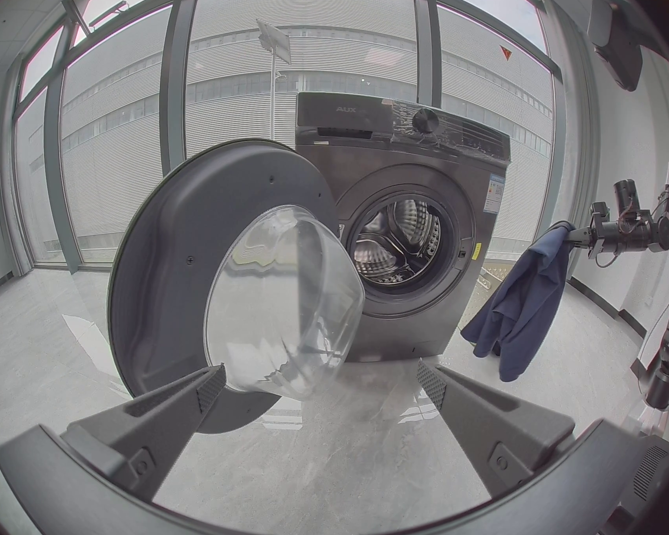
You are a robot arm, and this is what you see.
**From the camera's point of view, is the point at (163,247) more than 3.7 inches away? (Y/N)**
Y

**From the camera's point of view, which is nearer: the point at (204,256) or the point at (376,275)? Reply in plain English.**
That would be the point at (204,256).

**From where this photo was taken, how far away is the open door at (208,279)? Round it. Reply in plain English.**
It's about 7 inches away.

